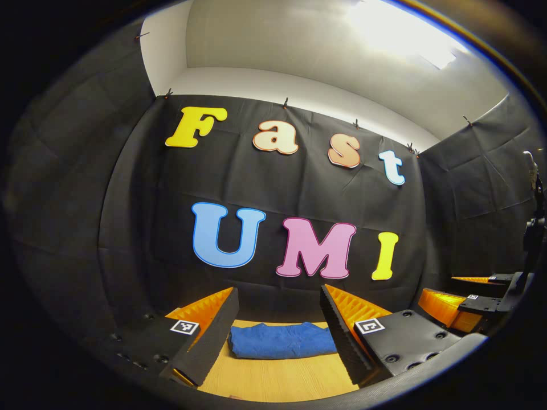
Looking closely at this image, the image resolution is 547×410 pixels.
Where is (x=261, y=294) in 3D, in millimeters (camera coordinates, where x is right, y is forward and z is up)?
(-58, 733, -461)

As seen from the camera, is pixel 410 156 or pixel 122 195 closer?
pixel 122 195

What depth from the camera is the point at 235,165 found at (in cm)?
81.1

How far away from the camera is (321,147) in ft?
2.875

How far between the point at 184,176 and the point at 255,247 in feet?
1.643

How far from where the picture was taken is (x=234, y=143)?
0.827 m

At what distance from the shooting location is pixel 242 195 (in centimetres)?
79.3

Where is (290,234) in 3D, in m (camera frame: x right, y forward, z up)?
(0.077, 0.790, -0.147)

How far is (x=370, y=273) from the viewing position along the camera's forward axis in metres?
0.794

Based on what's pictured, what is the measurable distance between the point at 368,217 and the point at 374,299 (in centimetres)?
53.6

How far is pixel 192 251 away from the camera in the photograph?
73.0 cm

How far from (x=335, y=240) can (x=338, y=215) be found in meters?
0.137

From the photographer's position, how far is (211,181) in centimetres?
78.7

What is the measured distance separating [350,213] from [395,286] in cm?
60.0

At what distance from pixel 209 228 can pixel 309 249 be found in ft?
1.490

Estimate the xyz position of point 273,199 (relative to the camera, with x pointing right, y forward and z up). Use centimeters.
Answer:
(-0.1, 80.4, 3.0)

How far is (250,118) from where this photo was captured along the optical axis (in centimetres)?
86.0

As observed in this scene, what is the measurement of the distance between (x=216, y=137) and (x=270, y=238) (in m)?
0.616

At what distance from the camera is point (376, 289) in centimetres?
78.4

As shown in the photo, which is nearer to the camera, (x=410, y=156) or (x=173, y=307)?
(x=173, y=307)
